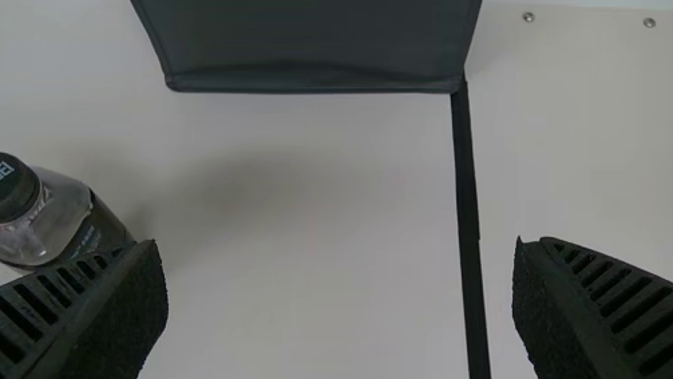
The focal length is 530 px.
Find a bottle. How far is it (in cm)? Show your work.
Position in the image: (38, 217)
Endpoints: (20, 268), (56, 173)
Apparent size = √((56 - 20)² + (268 - 173)²) = 102 px
Real size ≈ 6.3 cm
Distance from the camera = focal length · real size / apparent size = 530 · 6.3 / 102 = 32.7 cm
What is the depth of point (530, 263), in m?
0.10
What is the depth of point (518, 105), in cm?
53.7
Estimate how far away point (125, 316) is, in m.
0.10
